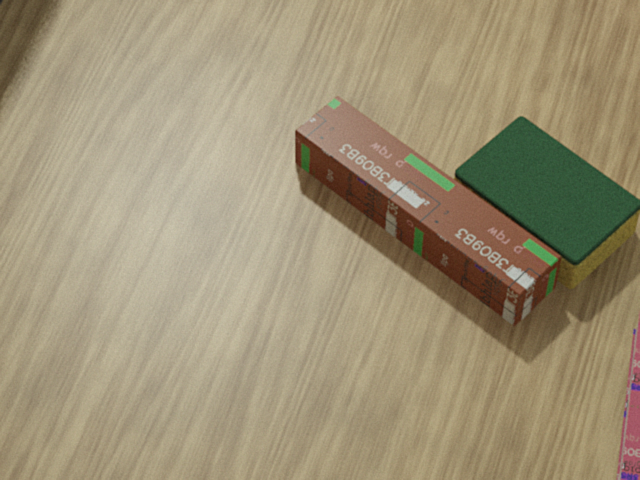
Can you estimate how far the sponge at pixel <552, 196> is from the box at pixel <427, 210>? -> 0.09 m or so.
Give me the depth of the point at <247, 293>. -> It's 1.32 m away.
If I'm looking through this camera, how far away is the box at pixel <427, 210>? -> It's roughly 1.31 m from the lens.
